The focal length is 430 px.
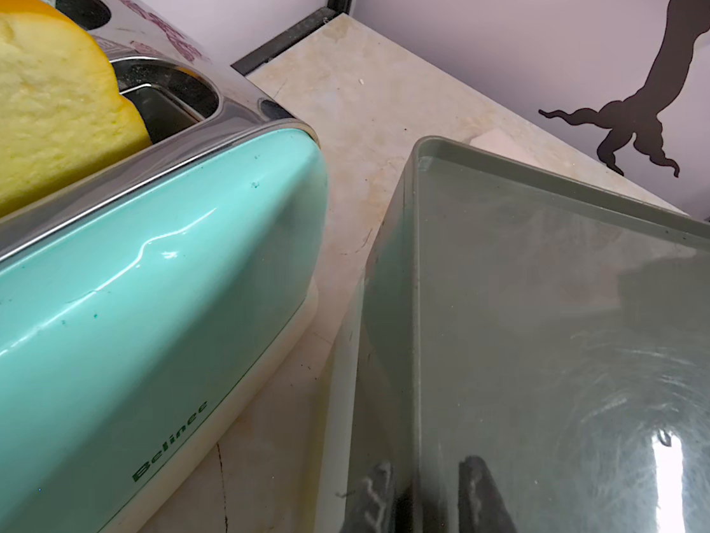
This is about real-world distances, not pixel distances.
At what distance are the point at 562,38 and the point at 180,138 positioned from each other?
0.656m

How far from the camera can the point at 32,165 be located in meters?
0.149

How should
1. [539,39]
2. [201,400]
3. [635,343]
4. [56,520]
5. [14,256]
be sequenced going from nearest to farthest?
[14,256]
[635,343]
[56,520]
[201,400]
[539,39]

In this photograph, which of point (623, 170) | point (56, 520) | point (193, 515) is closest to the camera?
point (56, 520)

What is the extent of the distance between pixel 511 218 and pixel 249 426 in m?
0.216

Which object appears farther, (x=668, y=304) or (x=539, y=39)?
(x=539, y=39)

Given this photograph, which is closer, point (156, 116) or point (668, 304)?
point (668, 304)

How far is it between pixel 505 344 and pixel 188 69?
167mm

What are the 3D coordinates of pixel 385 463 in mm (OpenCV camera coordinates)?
(8, 41, 97)

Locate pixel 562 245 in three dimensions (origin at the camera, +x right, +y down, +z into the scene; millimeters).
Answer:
(87, -8, 167)

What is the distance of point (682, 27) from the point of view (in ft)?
1.726

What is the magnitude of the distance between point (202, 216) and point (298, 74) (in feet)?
1.408

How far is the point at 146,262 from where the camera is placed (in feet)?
0.473

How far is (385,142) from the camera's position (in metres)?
0.503

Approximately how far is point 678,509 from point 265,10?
619 millimetres

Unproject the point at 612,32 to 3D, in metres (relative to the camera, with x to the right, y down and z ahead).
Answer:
(0.386, -0.328, 0.571)

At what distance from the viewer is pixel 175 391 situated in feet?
0.643

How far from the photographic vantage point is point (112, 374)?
14.9cm

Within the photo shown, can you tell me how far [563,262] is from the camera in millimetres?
162

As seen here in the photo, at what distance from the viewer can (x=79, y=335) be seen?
0.134m

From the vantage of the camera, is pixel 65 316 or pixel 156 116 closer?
pixel 65 316

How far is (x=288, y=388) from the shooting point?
31.6cm

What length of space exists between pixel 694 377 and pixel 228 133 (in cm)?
19.8
